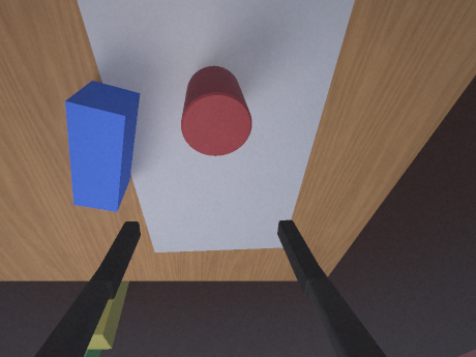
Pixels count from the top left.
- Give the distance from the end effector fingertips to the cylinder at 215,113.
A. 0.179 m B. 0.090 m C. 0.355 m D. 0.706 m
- B.
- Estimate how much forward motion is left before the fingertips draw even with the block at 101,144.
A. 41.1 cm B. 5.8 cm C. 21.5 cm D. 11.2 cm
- D.
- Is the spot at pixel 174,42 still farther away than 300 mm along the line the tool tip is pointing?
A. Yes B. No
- B.
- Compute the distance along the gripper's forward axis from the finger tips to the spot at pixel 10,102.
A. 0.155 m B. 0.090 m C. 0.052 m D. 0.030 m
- A.
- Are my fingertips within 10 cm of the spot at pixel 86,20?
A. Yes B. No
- B.
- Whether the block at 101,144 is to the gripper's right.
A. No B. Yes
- A.
